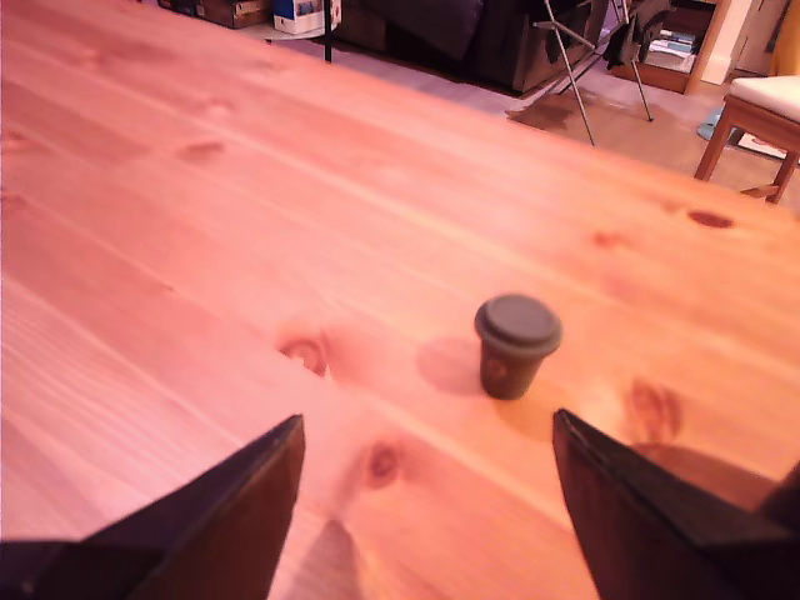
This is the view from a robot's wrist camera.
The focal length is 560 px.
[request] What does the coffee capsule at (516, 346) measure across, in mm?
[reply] ~32 mm
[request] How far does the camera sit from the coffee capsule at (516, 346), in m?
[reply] ~0.227 m
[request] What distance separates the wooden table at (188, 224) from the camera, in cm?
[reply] ~34.5 cm
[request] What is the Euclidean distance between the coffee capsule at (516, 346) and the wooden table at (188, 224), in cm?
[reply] ~22.2 cm
